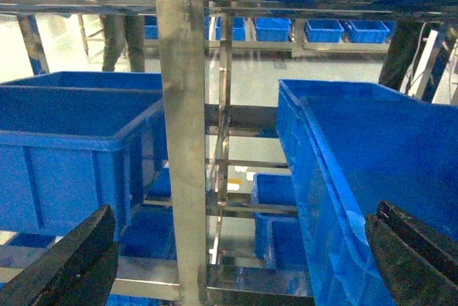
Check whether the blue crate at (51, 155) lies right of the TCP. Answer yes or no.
no
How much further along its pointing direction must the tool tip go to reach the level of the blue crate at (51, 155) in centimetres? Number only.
28.7
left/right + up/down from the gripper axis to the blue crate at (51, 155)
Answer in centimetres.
left by 23.8; down by 17.1
